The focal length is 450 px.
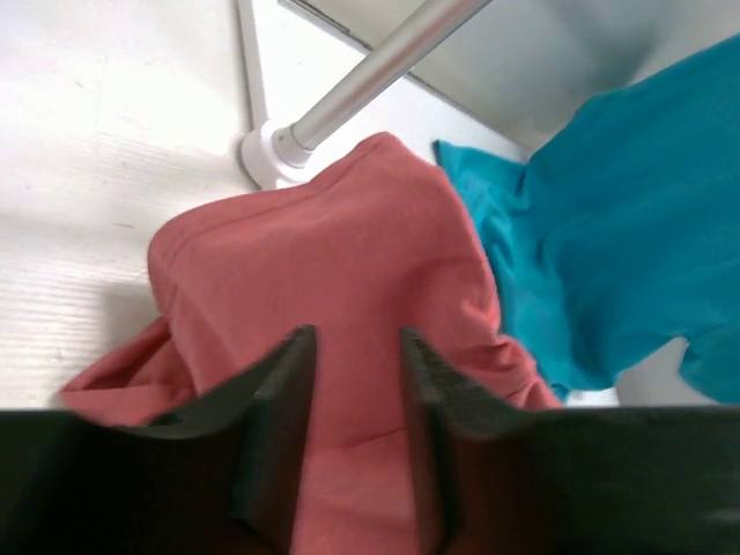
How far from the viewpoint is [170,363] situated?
25.0 centimetres

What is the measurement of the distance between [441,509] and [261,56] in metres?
0.399

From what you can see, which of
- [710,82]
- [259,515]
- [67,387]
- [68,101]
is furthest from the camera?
[710,82]

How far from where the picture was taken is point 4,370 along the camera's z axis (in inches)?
8.74

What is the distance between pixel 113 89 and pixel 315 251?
0.230 m

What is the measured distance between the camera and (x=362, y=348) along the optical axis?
0.597 ft

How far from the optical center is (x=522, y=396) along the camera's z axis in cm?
16.0

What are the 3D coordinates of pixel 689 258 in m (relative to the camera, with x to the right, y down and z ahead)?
(0.367, -0.030, 0.519)

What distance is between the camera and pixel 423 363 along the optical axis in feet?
0.350

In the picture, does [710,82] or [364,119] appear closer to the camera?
[364,119]

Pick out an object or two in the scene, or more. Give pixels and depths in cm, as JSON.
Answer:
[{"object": "red shirt", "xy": [337, 254], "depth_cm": 18.0}]

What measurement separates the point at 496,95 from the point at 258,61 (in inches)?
17.39

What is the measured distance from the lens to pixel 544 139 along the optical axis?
32.40 inches

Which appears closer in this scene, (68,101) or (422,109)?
(68,101)

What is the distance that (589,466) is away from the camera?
0.031 metres

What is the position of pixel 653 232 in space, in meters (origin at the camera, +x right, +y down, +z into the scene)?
(0.357, -0.065, 0.570)

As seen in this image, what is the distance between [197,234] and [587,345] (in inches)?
21.55

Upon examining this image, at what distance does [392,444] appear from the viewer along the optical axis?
0.185 metres
